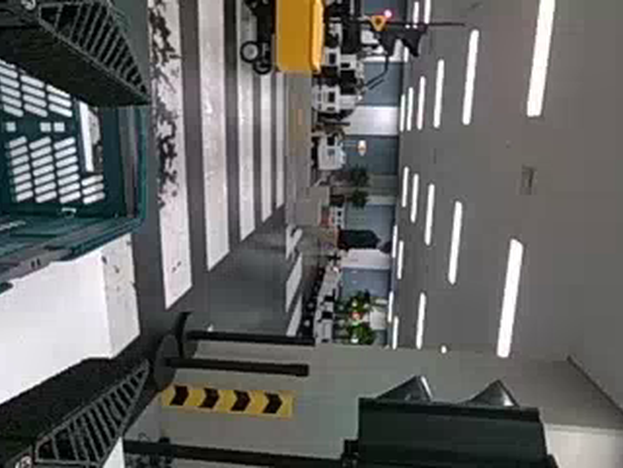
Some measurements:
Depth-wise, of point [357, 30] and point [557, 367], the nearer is point [557, 367].
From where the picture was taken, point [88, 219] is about 0.4 m away.
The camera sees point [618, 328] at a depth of 2.5 m.
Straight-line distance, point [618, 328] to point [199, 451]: 2.4 m.
